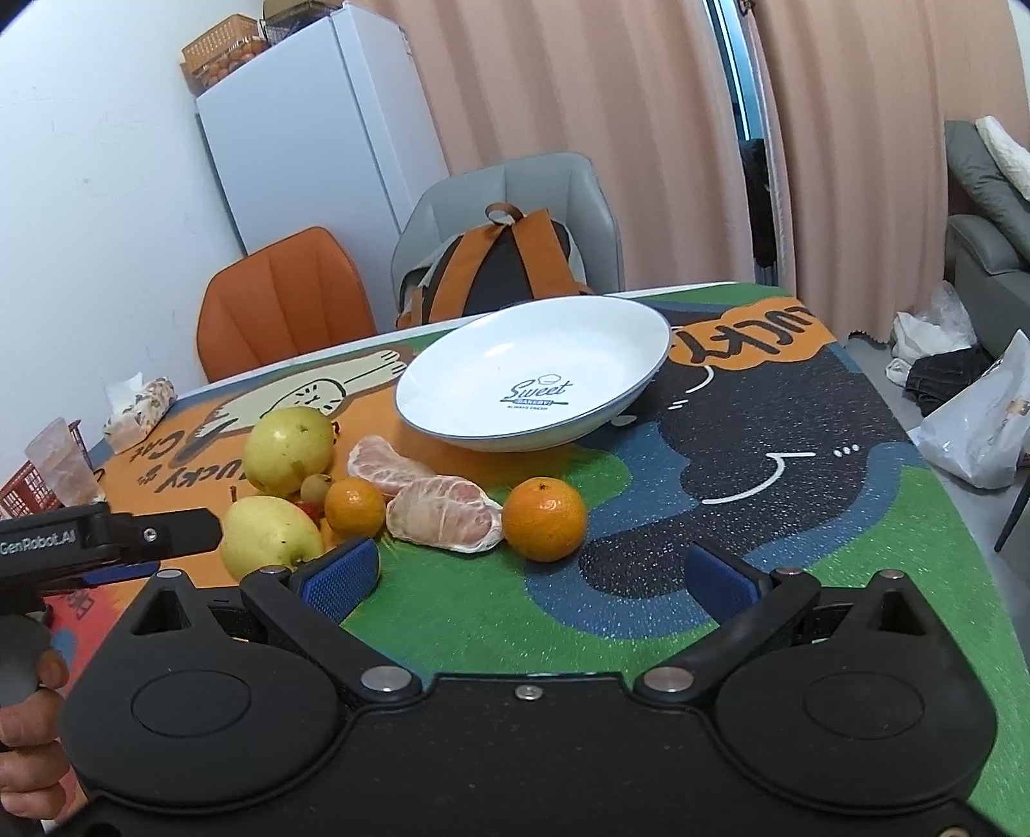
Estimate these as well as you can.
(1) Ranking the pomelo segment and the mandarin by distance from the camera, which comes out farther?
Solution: pomelo segment
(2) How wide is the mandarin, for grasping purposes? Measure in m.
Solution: 0.04
